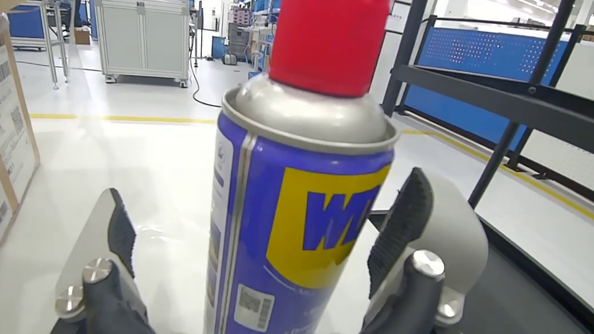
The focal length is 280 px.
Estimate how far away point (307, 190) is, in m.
0.09
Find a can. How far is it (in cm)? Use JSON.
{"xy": [304, 160], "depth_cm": 8.2}
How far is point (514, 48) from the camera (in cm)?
220.0
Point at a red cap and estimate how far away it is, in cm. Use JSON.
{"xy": [327, 46], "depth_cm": 7.8}
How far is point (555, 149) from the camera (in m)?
1.97
